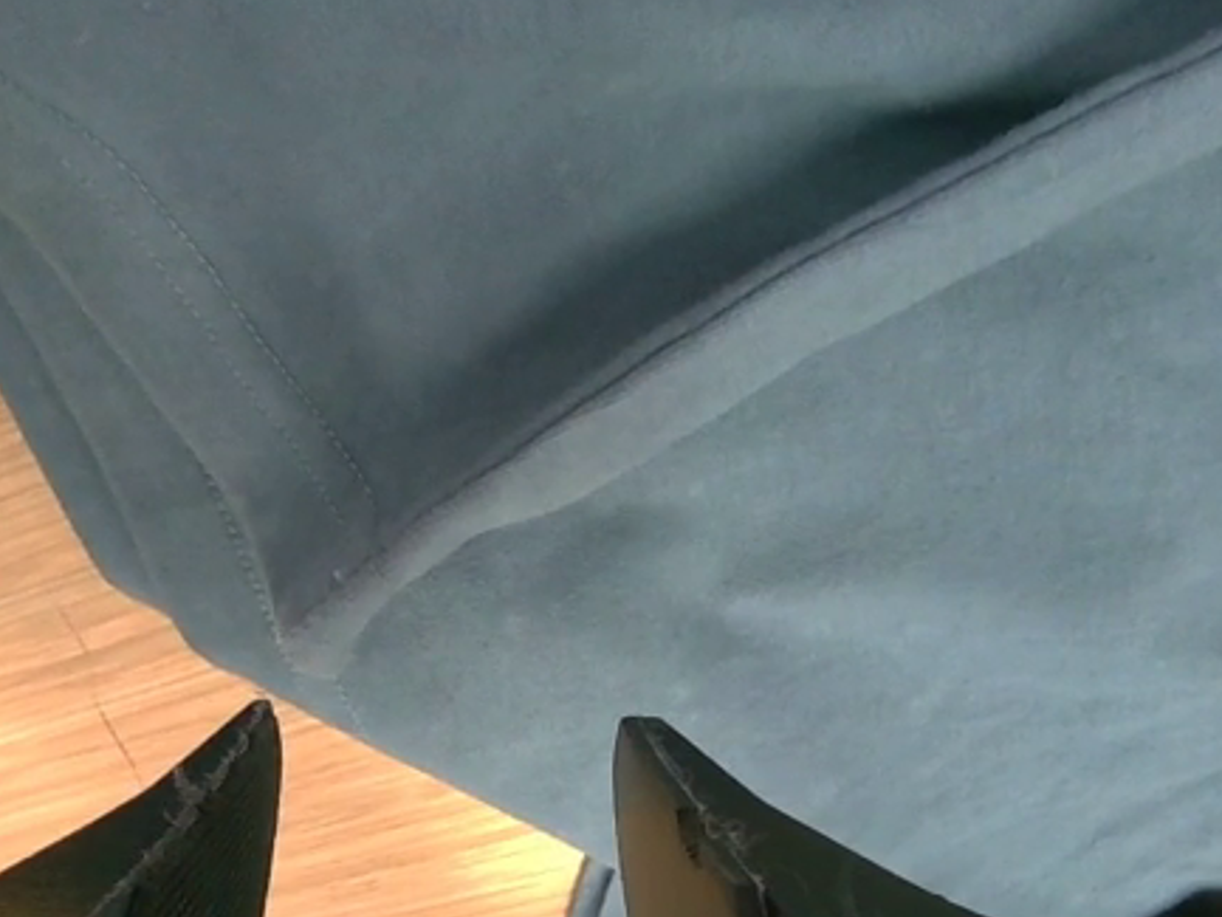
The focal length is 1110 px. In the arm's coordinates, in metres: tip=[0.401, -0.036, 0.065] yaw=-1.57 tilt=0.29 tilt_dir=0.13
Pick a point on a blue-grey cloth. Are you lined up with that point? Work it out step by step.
Blue-grey cloth: at (811, 334)
Going straight down, the gripper lands at: (468, 532)
Error right in the picture ≈ 0.048 m
Error up in the picture ≈ 0.042 m
Picture right, in the arm's axes = (cos(yaw), sin(yaw)) = (cos(-1.57), sin(-1.57)) = (0.001, -1.000)
Picture up, in the arm's axes = (-sin(yaw), cos(yaw)) = (1.000, 0.001)
Move = error right × picture right + error up × picture up = 0.048 × (0.001, -1.000) + 0.042 × (1.000, 0.001) = (0.042, -0.048) m
Target = tip + move = (0.401, -0.036) + (0.042, -0.048) = (0.443, -0.084) m
Distance to move = √(0.042² + (-0.048)²) = 0.064 m
Lined up (within 0.02 m)? 0.064 ≥ 0.02, so no
